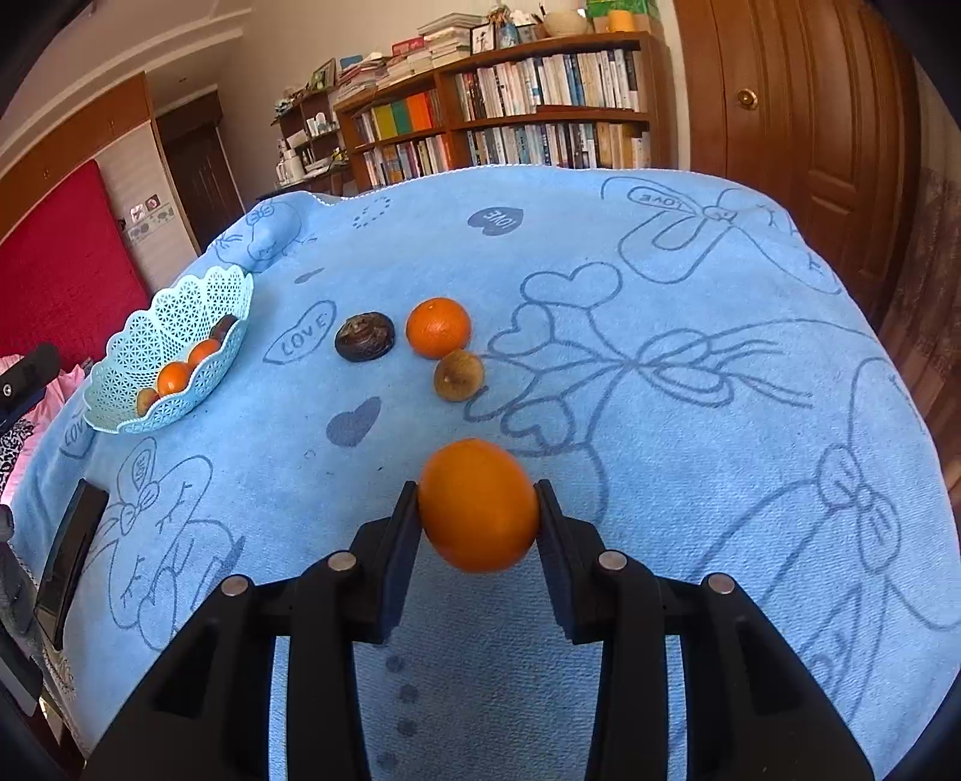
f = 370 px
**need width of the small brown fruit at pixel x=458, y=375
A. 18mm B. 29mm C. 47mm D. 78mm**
B

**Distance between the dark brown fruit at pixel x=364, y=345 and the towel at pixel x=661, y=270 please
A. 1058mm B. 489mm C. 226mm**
C

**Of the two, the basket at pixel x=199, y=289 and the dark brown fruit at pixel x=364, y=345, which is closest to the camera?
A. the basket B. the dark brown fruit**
B

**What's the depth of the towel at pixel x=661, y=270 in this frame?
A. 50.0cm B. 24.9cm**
B

